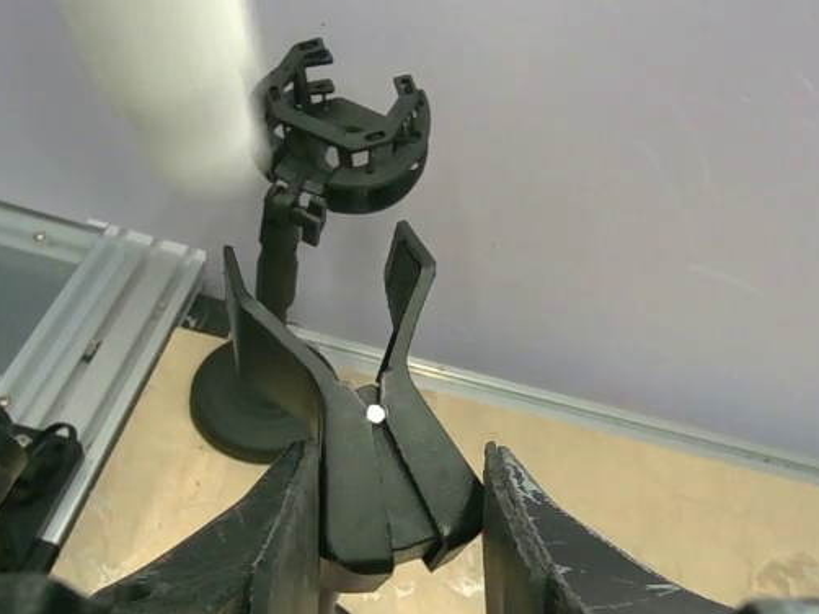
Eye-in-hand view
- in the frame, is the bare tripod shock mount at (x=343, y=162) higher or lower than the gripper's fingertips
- higher
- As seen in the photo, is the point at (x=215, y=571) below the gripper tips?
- yes
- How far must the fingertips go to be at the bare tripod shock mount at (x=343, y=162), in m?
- 0.286 metres
